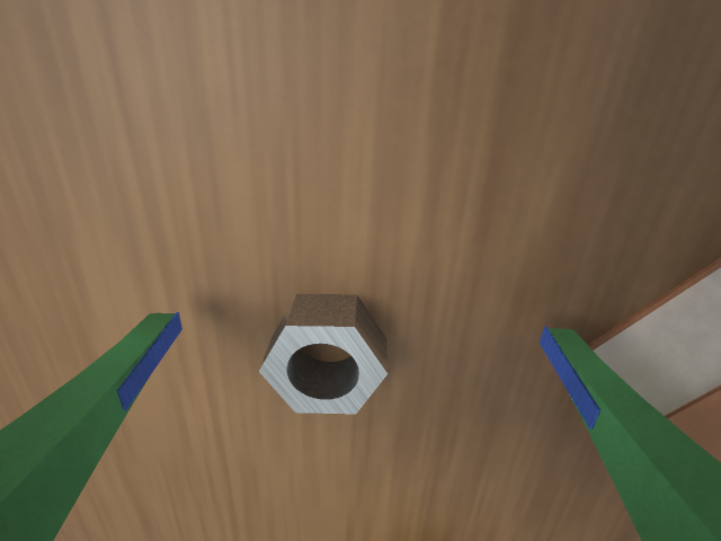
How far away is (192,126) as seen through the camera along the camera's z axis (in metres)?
0.10

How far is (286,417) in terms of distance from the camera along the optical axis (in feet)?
0.49

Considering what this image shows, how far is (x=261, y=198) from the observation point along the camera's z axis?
11.1cm

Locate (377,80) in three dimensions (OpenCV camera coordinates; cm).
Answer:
(0.4, -4.5, 9.6)

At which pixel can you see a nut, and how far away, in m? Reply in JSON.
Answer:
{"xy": [319, 377], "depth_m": 0.129}

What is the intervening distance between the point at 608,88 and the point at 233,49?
88mm

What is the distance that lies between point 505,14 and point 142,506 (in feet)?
0.73

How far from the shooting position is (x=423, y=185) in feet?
0.35

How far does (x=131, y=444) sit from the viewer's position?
0.520 ft

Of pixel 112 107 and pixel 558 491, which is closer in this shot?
pixel 112 107

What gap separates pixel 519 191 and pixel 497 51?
0.112 ft

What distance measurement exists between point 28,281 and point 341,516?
0.485 feet

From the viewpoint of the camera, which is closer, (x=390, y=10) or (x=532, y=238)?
(x=390, y=10)

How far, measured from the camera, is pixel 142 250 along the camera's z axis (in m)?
0.12

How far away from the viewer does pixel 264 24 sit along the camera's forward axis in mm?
92

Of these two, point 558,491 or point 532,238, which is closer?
point 532,238

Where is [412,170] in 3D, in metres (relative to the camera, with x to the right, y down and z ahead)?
(0.014, -0.026, 0.105)

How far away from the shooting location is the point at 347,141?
0.10m
